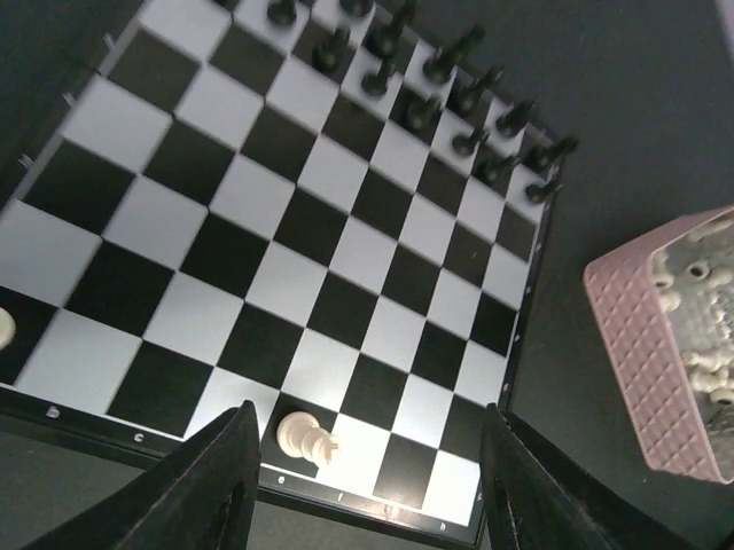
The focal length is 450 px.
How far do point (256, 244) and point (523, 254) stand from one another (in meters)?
0.17

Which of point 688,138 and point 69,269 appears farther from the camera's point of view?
point 688,138

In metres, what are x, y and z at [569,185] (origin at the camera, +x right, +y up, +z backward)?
(0.156, 0.073, -0.350)

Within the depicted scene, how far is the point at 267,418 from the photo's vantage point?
20.2cm

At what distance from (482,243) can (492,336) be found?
0.06m

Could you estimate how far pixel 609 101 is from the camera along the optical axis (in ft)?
1.29

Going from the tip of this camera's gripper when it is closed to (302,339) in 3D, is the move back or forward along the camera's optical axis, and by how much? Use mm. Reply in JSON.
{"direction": "forward", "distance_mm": 119}

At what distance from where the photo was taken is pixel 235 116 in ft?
0.71

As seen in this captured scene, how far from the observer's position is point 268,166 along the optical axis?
0.720 ft

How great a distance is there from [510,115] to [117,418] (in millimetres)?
274

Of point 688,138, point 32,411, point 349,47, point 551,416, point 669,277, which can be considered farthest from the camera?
point 688,138

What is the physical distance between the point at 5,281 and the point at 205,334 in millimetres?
75

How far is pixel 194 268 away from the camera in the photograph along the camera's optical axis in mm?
197

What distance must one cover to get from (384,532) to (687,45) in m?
0.56

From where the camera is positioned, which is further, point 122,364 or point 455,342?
point 455,342

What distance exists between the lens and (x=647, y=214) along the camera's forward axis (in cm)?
39.5

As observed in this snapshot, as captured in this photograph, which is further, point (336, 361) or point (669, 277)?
point (669, 277)

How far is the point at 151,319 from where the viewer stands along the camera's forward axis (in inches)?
7.32

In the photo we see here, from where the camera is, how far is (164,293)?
190 mm

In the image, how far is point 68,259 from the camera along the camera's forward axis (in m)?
0.17

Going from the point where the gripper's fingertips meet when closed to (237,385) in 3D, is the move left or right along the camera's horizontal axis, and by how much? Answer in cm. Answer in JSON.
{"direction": "left", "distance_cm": 5.8}

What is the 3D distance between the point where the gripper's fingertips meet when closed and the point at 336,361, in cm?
12.7

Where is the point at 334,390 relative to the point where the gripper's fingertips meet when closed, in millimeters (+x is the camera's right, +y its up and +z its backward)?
(-17, -21, -122)

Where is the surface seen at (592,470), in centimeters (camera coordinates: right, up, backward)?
(15.8, -13.6, -31.6)

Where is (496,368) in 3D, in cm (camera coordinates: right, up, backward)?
(7.6, -5.4, -26.8)

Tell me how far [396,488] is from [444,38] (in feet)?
0.94

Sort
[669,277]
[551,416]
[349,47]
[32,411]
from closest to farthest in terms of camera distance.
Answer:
[32,411] < [349,47] < [551,416] < [669,277]
